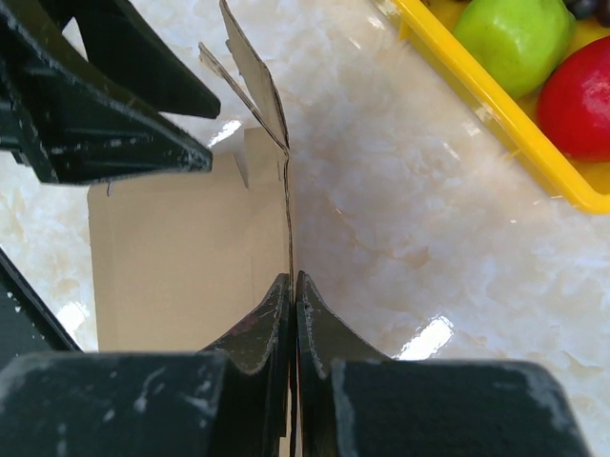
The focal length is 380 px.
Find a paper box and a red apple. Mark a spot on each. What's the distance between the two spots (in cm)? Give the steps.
Paper box: at (192, 248), depth ≈ 31.0 cm
Red apple: at (575, 97), depth ≈ 22.4 cm
Gap in the image plane ≈ 27.5 cm
Depth gap = 31.0 - 22.4 = 8.6 cm
Total distance = √(gap in the image plane² + depth gap²) = √(27.5² + 8.6²) = 28.8 cm
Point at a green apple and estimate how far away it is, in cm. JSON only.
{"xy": [519, 38], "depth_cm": 22.7}
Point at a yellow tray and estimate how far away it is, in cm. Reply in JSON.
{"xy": [583, 183], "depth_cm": 21.9}
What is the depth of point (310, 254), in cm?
31.1
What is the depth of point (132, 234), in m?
0.326
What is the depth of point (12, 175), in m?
0.367
